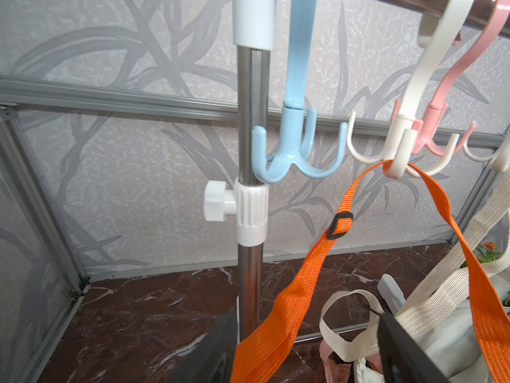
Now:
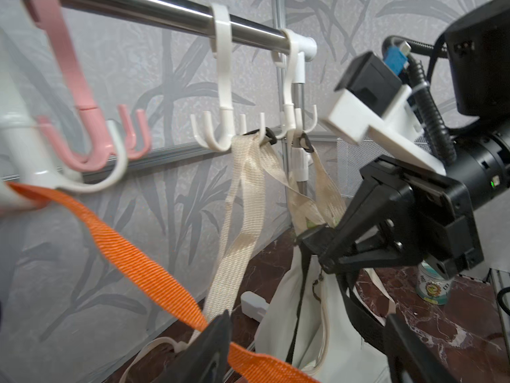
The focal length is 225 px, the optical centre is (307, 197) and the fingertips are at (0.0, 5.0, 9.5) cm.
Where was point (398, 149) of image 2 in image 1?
out of view
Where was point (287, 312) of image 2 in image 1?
[459, 339]
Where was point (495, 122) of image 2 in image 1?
out of view
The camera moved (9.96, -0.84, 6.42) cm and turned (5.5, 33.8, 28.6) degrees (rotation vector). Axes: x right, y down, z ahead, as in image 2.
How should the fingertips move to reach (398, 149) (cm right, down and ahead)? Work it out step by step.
Same point in image 1: out of view, so can't triangulate
Estimated depth ≈ 15.4 cm
Right of the camera ≈ 6.2 cm
Down from the camera ≈ -3.0 cm
Offset = (right, down, depth) − fingertips = (6.2, -3.0, 15.4) − (0.0, 5.0, 9.5) = (6.2, -8.0, 5.9) cm
Would closing now pinch that exact spot? no
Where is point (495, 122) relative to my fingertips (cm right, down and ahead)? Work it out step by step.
Same point in image 1: out of view, so can't triangulate
Estimated depth ≈ 17.0 cm
Right of the camera ≈ 14.2 cm
Down from the camera ≈ -5.3 cm
Offset = (right, down, depth) − fingertips = (14.2, -5.3, 17.0) − (0.0, 5.0, 9.5) = (14.2, -10.3, 7.5) cm
Would closing now pinch that exact spot? no
